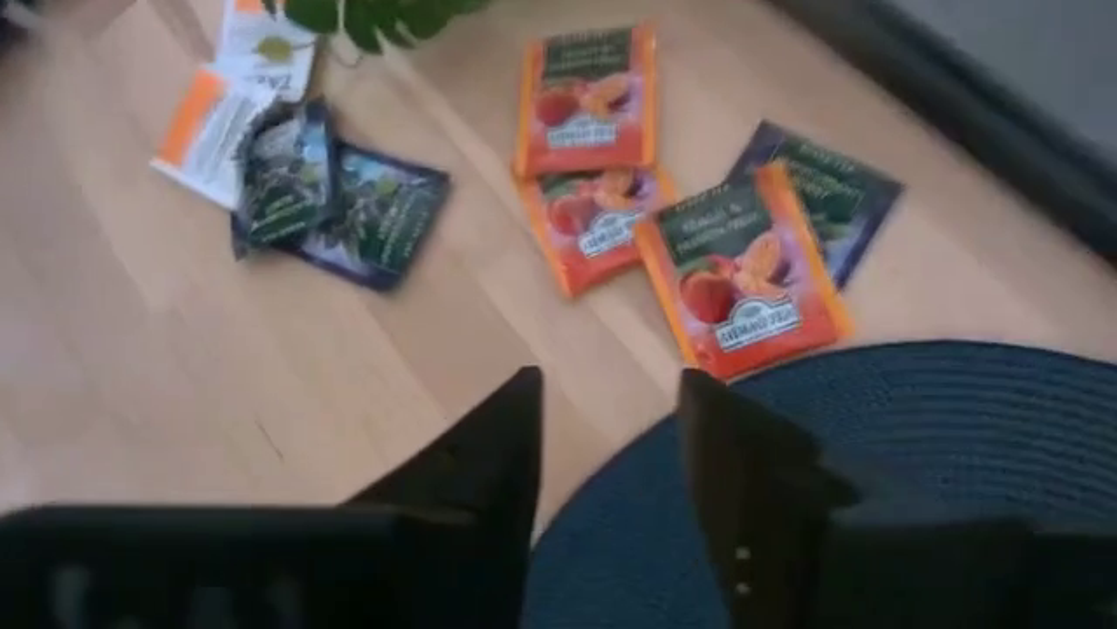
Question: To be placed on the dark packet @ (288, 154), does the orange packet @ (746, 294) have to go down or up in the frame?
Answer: up

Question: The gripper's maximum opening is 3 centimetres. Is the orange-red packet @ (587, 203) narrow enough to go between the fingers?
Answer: No.

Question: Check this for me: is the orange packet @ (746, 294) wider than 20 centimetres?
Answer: No.

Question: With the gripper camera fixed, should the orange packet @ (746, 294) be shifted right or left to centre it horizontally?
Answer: left

